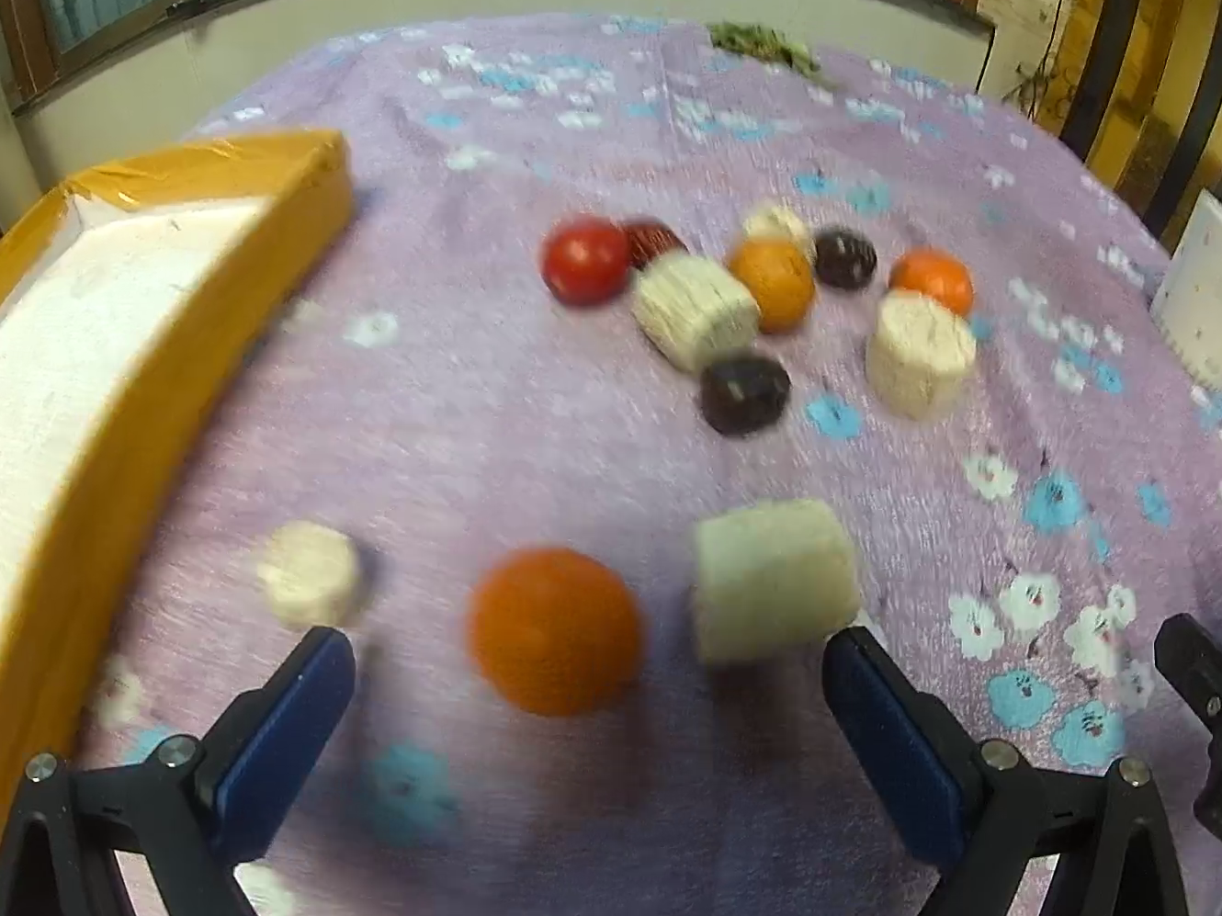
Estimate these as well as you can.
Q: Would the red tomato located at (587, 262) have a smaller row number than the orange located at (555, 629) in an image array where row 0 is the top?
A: yes
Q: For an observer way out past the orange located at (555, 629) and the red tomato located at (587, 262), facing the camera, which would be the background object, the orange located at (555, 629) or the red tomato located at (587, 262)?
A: the orange
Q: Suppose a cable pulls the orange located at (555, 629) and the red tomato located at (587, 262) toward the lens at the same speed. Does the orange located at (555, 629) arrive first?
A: yes
